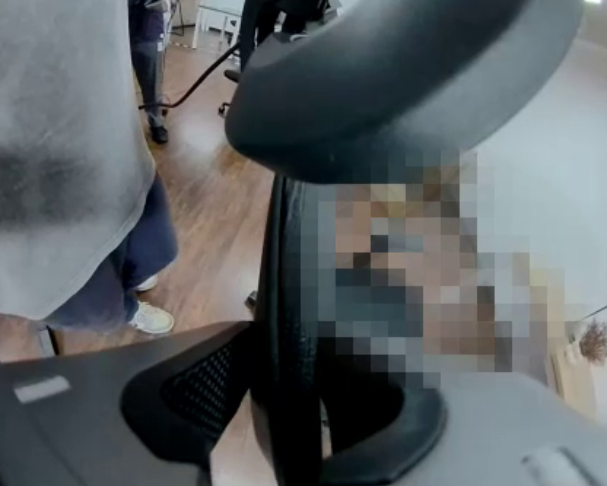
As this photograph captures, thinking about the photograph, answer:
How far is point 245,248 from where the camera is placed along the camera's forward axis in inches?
45.09

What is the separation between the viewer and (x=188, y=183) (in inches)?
47.46

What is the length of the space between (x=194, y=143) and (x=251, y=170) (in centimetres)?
47.9

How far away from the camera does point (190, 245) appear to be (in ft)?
3.356

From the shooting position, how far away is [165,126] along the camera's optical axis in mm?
1367

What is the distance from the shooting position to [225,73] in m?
1.342

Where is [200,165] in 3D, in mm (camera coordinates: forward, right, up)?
(1308, -684, 507)

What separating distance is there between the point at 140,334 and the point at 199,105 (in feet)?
6.285

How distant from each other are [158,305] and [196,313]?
0.168 meters

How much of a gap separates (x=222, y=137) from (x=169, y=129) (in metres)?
0.423

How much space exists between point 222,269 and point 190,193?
0.518m

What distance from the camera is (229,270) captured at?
41.19 inches

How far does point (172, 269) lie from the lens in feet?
3.053

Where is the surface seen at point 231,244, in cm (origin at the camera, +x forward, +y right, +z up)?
(111.9, -37.8, -1.2)

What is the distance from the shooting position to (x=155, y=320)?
0.757 metres

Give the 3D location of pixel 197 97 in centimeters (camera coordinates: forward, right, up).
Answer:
(173.1, -103.4, 142.2)

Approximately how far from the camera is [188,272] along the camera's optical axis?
0.956 metres
